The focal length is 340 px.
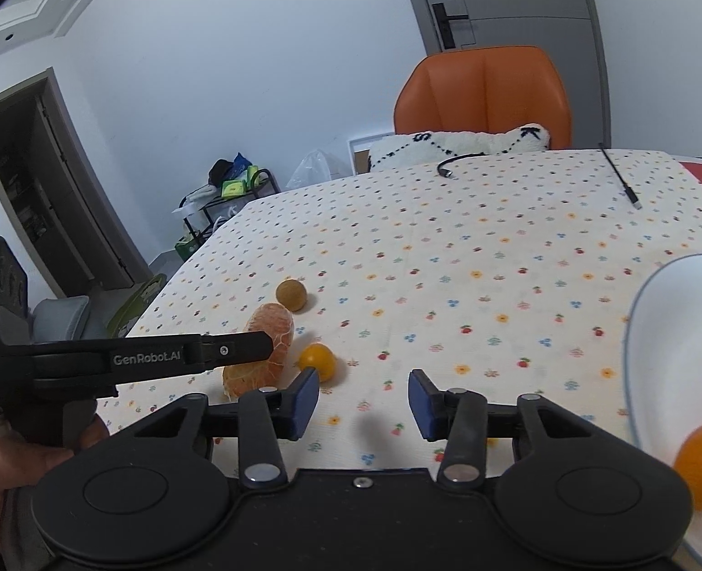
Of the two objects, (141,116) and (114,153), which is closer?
(141,116)

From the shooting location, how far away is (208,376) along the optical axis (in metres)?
0.252

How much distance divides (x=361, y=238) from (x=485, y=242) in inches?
4.99

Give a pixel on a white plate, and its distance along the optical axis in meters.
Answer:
(649, 358), 0.120 meters

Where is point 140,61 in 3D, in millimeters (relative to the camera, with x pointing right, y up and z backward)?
(-1382, 1458, -1514)

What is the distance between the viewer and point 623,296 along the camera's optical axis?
18.0cm

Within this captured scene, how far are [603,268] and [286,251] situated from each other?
12.45 inches

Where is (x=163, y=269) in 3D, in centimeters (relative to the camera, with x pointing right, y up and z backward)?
(-154.0, 13.8, -248.6)

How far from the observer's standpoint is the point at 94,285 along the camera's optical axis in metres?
2.900

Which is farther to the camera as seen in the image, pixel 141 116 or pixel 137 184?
pixel 137 184

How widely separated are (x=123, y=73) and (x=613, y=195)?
2630 mm

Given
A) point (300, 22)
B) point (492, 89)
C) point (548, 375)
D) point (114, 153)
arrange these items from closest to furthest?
point (548, 375) < point (492, 89) < point (300, 22) < point (114, 153)

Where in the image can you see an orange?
(699, 462)

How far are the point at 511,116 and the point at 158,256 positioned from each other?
9.188ft

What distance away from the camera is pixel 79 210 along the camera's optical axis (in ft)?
7.006

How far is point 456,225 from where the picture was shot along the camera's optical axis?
12.33 inches

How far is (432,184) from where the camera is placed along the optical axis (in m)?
0.408

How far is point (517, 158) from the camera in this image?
406 mm

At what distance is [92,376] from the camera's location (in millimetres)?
102
